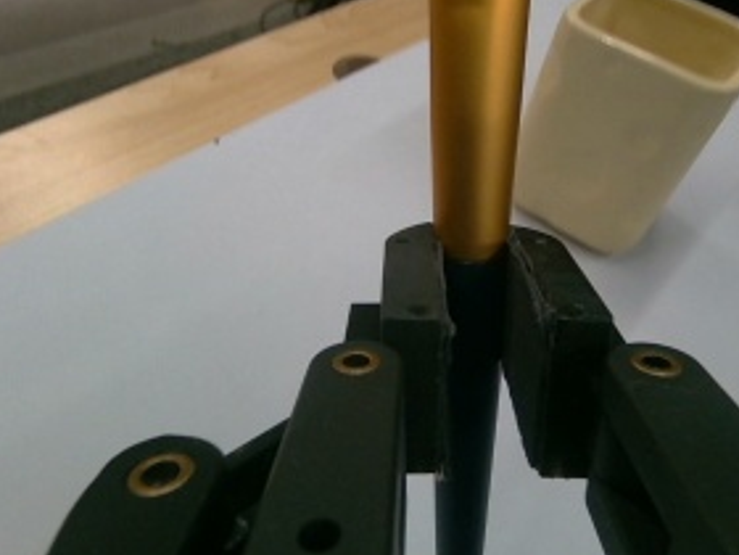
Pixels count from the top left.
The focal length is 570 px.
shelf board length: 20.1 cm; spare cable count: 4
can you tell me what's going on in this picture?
a black robot gripper is holding a gold and dark stick-like object upright over a white surface, with a cream container standing nearby and a strip of light wood along the edge.
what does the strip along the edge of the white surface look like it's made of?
it looks like light-coloured wood.
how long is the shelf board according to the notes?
20.1 cm
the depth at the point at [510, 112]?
8.4 cm from the camera.
